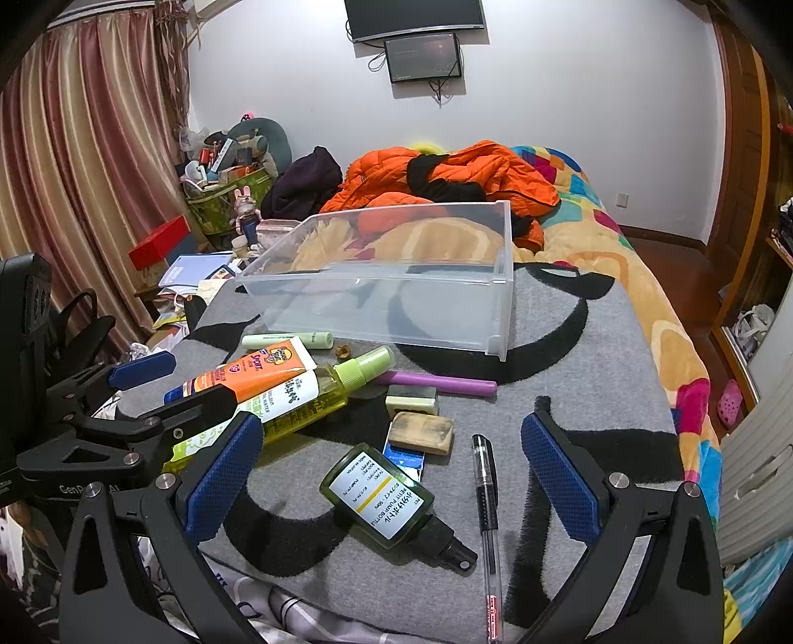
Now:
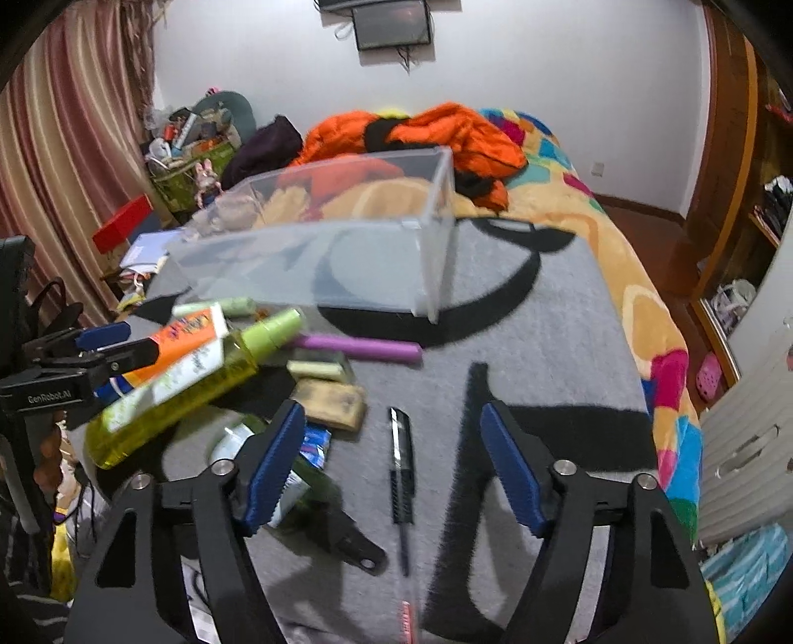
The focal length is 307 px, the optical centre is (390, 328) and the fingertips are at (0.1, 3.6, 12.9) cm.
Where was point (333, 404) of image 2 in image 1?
[429, 433]
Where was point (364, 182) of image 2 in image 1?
[411, 221]
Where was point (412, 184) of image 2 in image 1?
[457, 224]
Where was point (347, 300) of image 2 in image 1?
[423, 339]
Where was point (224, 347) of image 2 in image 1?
[317, 380]
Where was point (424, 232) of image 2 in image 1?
[505, 286]
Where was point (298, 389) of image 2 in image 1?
[394, 420]
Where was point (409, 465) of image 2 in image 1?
[493, 482]
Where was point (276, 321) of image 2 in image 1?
[367, 358]
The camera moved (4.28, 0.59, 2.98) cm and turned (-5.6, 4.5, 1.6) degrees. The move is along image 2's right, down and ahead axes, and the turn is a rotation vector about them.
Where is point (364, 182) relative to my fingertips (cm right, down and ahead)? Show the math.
In image 1: (411, 221)
Lens distortion: too large to triangulate
Estimated depth: about 30.2 cm
Right of the camera: about -2.8 cm
Down from the camera: about -15.7 cm
Offset = (right, down, depth) - fingertips = (-2.8, -15.7, 30.2) - (0.1, 3.6, 12.9) = (-2.9, -19.3, 17.3) cm
Between the fingers? no
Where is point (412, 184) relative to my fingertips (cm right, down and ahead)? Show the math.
In image 1: (457, 224)
Lens distortion: too large to triangulate
Estimated depth: about 29.2 cm
Right of the camera: about 2.2 cm
Down from the camera: about -14.9 cm
Offset = (right, down, depth) - fingertips = (2.2, -14.9, 29.2) - (0.1, 3.6, 12.9) = (2.1, -18.5, 16.3) cm
Between the fingers? no
